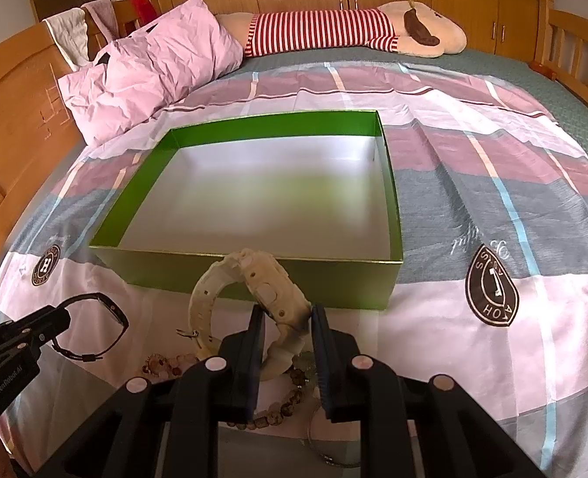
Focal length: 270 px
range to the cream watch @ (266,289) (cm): 11.1
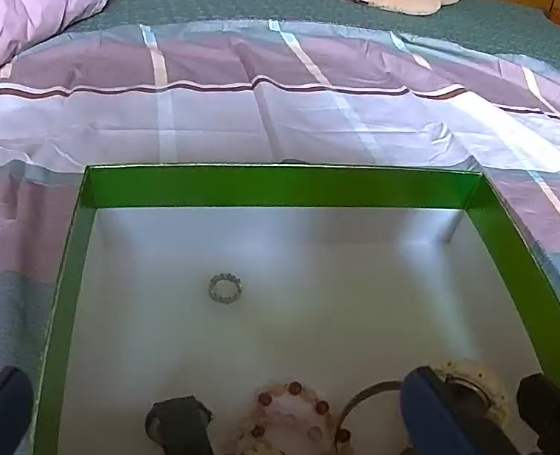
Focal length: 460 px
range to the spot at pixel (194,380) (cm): 24.5
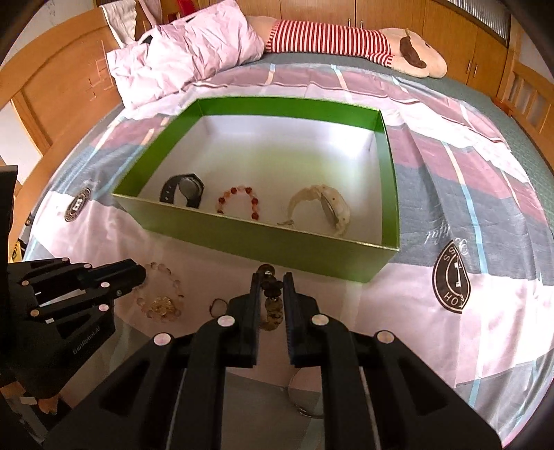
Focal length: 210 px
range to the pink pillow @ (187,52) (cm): 44.3
